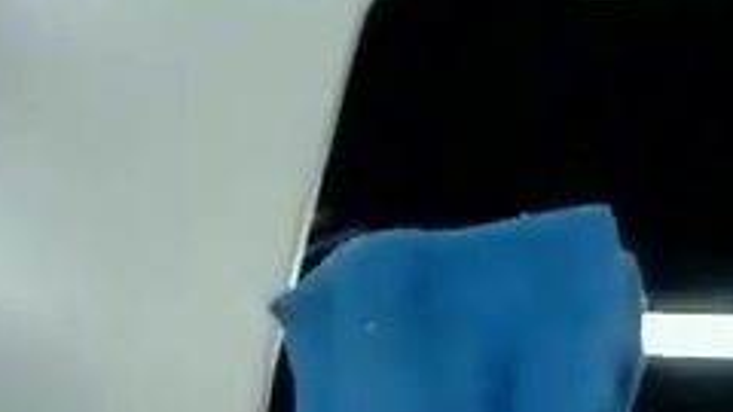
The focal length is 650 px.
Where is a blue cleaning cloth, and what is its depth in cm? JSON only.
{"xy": [468, 361], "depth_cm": 11.1}
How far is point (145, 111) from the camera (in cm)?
26.5
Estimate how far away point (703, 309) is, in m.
0.125
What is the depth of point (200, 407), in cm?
18.8
